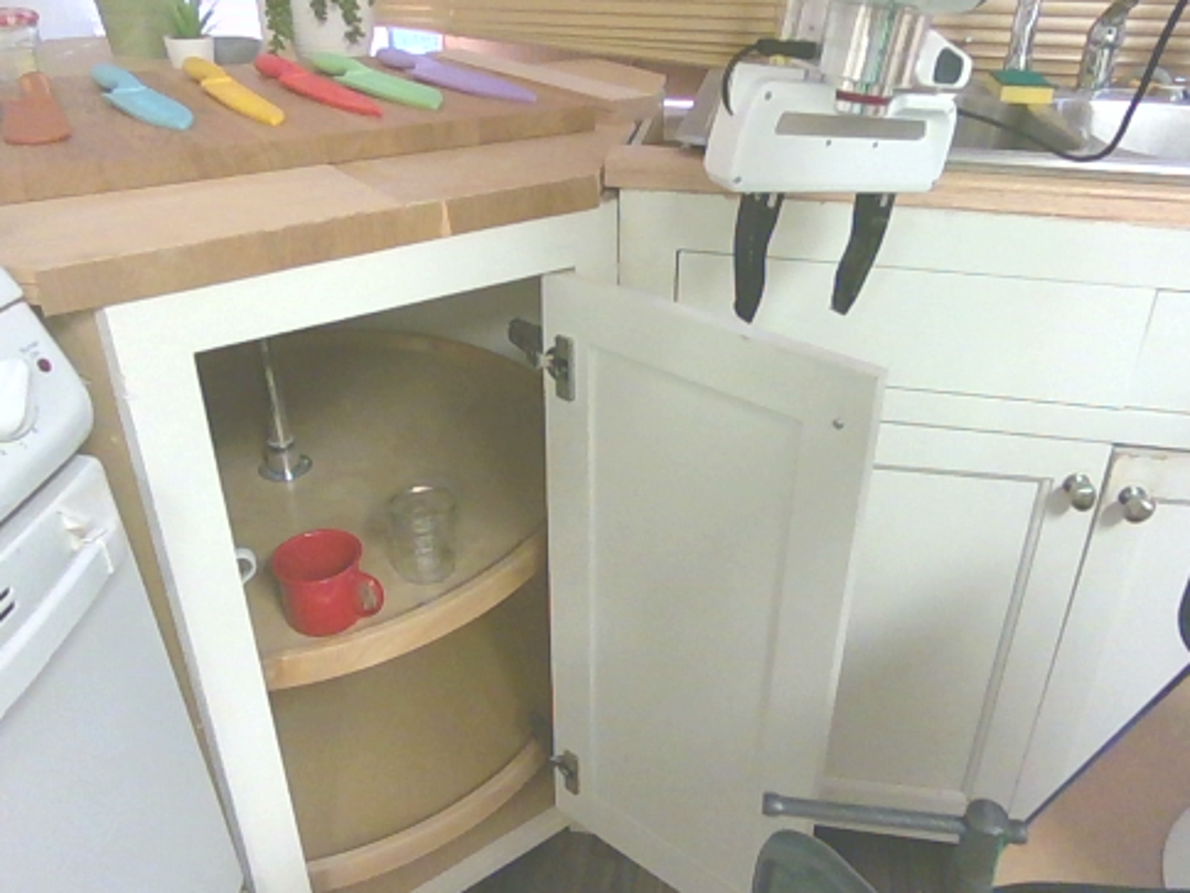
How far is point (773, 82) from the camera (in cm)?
60.2
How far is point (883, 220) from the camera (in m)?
0.715
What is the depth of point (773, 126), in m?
0.617
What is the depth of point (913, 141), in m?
0.685
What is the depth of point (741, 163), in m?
0.616
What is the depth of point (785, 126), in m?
0.625
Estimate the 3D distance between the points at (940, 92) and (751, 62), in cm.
15.3
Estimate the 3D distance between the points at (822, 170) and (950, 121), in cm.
11.3
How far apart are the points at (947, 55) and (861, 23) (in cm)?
8.2
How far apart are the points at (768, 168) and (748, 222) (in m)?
0.051
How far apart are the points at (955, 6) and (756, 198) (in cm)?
17.3
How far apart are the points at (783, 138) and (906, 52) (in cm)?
9.3
